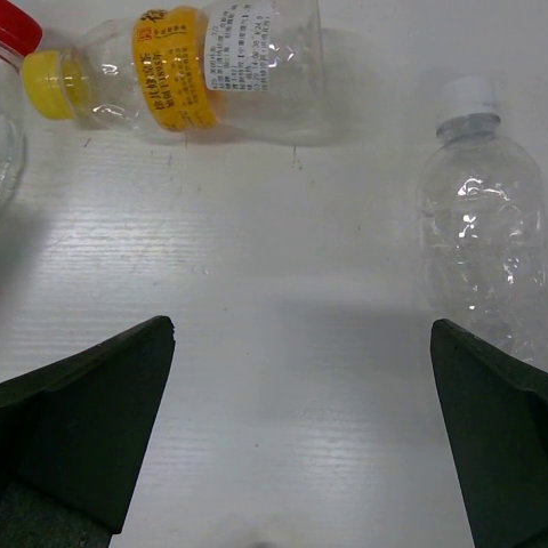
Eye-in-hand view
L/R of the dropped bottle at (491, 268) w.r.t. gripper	Right.
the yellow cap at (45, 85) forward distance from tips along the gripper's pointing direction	12 centimeters.
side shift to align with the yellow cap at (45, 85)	12 centimeters to the left.
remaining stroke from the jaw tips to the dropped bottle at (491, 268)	9 centimeters.
